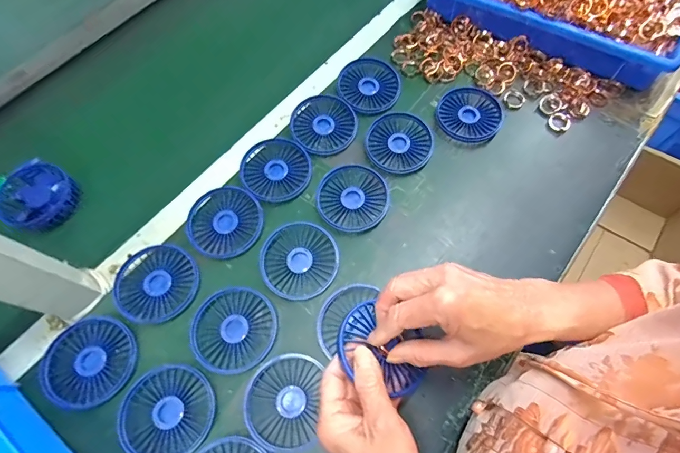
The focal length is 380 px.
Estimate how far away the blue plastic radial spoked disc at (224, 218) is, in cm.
45.9
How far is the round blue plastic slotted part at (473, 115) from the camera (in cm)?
51.8
